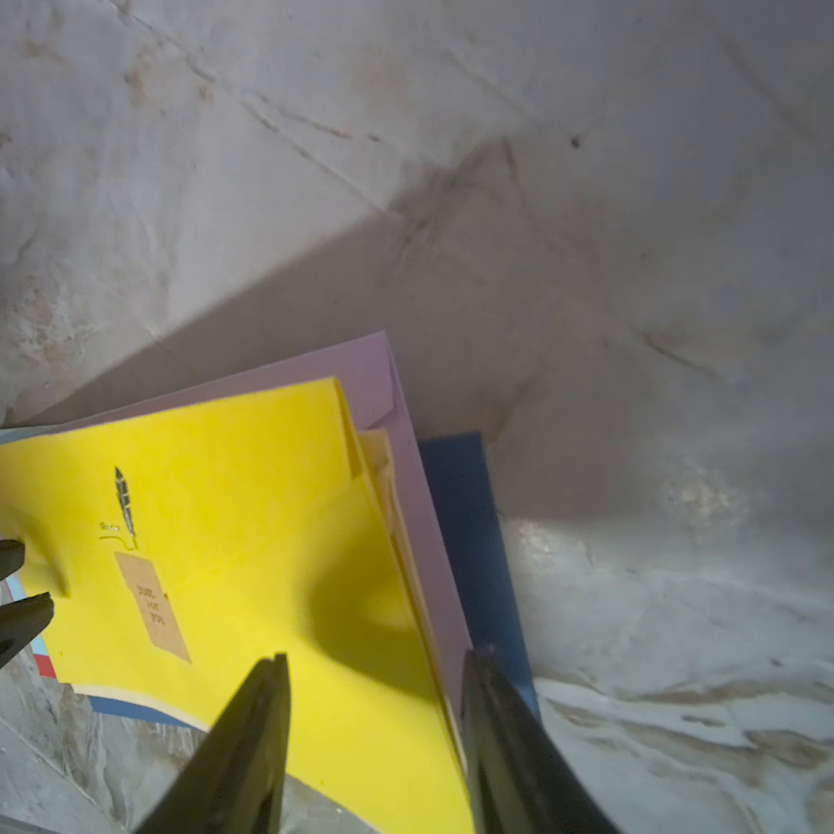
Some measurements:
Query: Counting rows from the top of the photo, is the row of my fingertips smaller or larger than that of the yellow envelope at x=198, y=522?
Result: Larger.
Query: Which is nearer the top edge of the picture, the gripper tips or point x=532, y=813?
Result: The gripper tips.
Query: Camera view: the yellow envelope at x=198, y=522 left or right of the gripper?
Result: Left.
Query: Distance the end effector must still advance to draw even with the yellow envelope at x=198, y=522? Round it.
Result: 4 centimeters.
